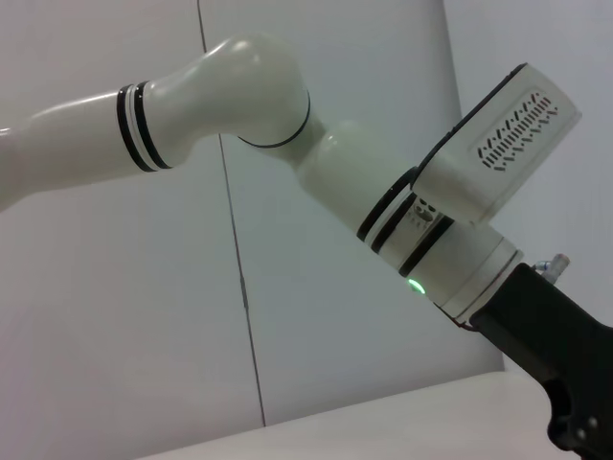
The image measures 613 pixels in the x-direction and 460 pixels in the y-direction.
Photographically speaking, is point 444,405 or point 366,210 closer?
point 366,210

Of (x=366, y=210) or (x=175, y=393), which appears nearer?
(x=366, y=210)

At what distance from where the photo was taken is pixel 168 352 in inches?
31.29

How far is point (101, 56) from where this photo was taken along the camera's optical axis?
2.506ft

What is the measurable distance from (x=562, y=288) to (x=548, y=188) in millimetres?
131

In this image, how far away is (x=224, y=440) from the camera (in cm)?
79.1

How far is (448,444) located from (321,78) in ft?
1.68

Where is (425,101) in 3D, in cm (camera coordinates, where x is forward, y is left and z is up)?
(88.0, -17.1, 19.7)

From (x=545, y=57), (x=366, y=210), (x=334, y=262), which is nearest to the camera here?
(x=366, y=210)

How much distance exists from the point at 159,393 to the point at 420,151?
512 millimetres

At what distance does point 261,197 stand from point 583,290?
17.06 inches

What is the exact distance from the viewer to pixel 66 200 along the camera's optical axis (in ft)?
2.49

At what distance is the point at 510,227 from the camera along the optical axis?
0.83 metres

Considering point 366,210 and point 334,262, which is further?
point 334,262

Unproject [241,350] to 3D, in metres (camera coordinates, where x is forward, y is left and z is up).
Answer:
(0.819, 0.100, -0.167)

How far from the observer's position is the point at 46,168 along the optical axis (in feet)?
1.16

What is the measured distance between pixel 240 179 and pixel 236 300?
0.17 metres

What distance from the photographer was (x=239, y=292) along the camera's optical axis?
2.677ft

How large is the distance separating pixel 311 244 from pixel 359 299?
110mm

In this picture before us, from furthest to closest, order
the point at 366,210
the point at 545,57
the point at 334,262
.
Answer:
the point at 334,262 → the point at 545,57 → the point at 366,210

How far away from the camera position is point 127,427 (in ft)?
2.57

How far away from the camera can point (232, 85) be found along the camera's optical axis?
0.33 m

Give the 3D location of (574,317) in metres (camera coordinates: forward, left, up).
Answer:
(0.319, -0.142, -0.047)
